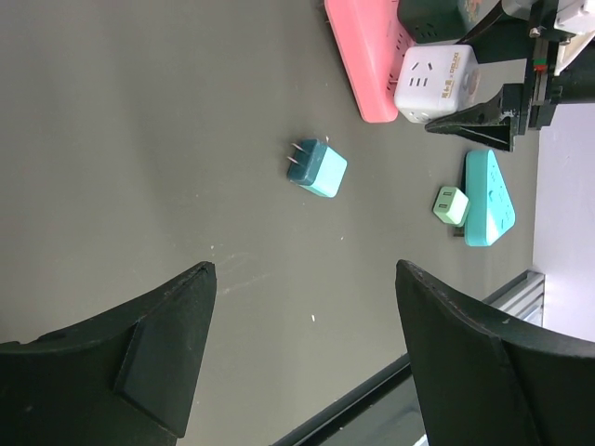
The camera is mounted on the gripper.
From this photo, how wide is the white cube socket seen at column 439, row 81 (centimetres)? Round it. Tell me briefly.
Around 7 cm across.
I'm curious how wide the teal plug seen at column 317, row 169 is. (in centimetres) Round it. Tell me briefly.
5 cm
What's the depth to the teal plug seen at column 317, row 169 (centimetres)? Round it. Answer in a sentence.
Its depth is about 33 cm.
What's the distance to the white cube socket seen at column 439, row 81 from the camera position (centimetres)? Round it. Answer in a sentence.
It's roughly 31 cm from the lens.
Let me check the distance from the teal plug seen at column 317, row 169 to the white cube socket seen at column 439, row 81. (in centimetres) Round it. Tell me briefly.
Straight line: 13 cm.
